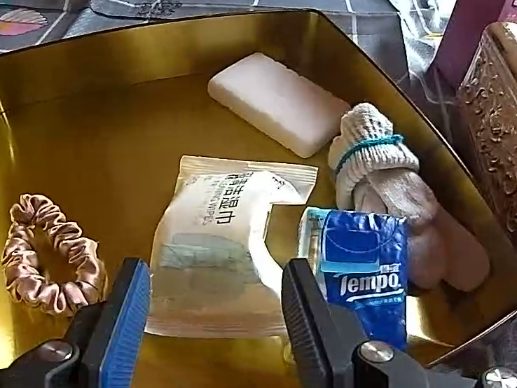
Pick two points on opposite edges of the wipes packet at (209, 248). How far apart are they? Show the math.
Physical size ≈ 5.8 cm
Edges: (154, 238), (275, 261)
Size in pixels = sqrt((275 - 154)^2 + (261 - 238)^2) = 123 px
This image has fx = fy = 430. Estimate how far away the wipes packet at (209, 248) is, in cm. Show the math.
Depth = focal length * physical size / size in pixels = 430 * 5.8 / 123 = 20.3 cm
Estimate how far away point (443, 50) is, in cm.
37.0
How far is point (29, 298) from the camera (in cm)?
19.3
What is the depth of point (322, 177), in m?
0.28
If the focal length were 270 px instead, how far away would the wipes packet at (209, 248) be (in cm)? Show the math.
Depth = focal length * physical size / size in pixels = 270 * 5.8 / 123 = 12.7 cm
